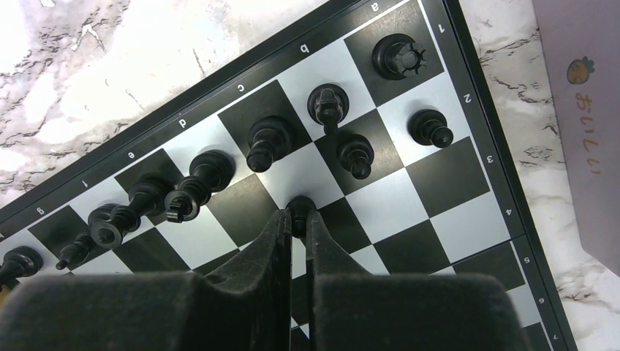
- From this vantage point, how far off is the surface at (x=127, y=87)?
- Along the camera's viewing axis, the surface at (x=127, y=87) is 154 mm out.
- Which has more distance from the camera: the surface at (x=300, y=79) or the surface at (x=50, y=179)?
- Between the surface at (x=50, y=179) and the surface at (x=300, y=79), the greater distance from the camera belongs to the surface at (x=50, y=179).
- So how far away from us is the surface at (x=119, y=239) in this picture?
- The z-distance from the camera to the surface at (x=119, y=239) is 124 mm.
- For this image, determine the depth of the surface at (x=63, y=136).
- In this image, the depth of the surface at (x=63, y=136) is roughly 165 mm.
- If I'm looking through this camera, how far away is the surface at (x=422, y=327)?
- The camera is separated from the surface at (x=422, y=327) by 30 mm.
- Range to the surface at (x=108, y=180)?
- The depth of the surface at (x=108, y=180) is 156 mm.
